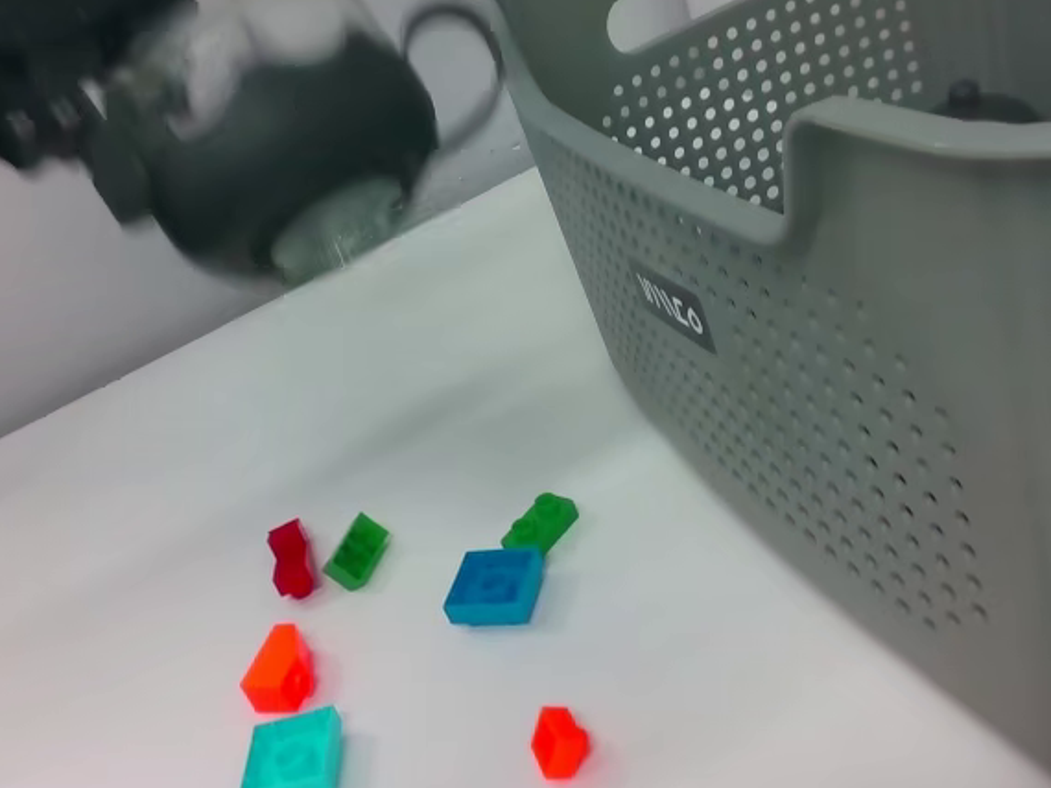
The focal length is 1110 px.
[request] If the small green block at [356, 558]'s image x-coordinate (increasing rightward) were mistakenly reported using the small red block at [561, 744]'s, would the value be too large or too small?
[reply] Too large
[request] If the small red block at [561, 744] should be pushed toward the small green block at [356, 558], do the fingers go on its left or right side in the camera image?
[reply] Right
